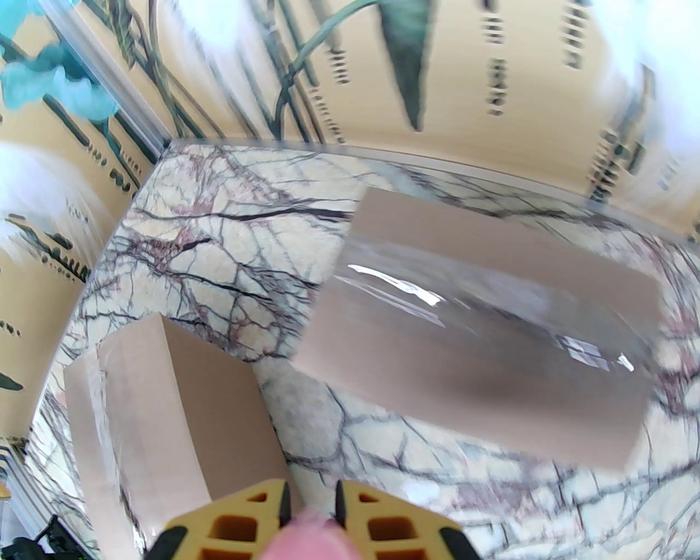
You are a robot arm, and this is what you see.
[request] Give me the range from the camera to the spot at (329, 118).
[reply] 0.483 m, roughly.
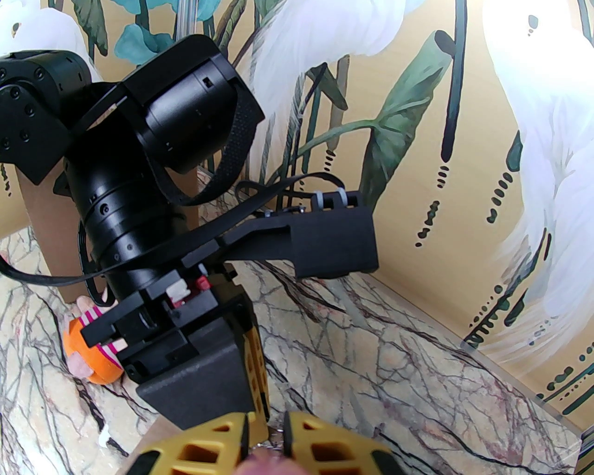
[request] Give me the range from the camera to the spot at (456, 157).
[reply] 0.333 m, roughly.
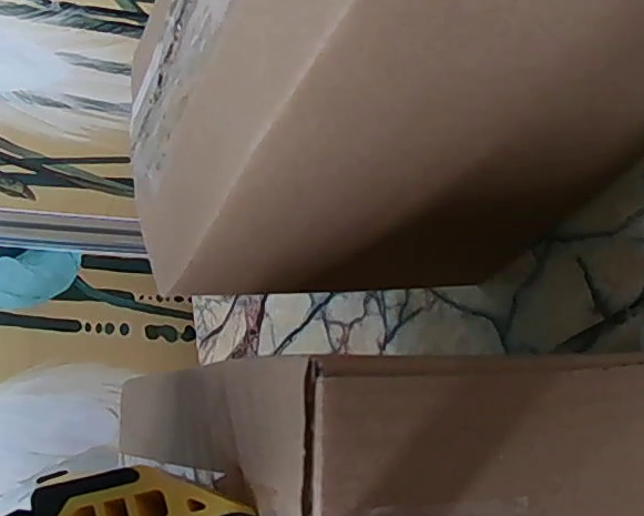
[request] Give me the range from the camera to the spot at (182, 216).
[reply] 0.268 m, roughly.
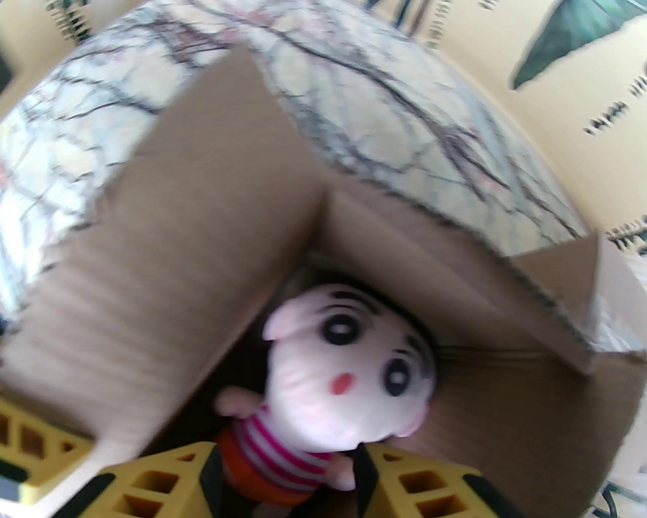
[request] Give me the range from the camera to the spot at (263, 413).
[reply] 0.185 m, roughly.
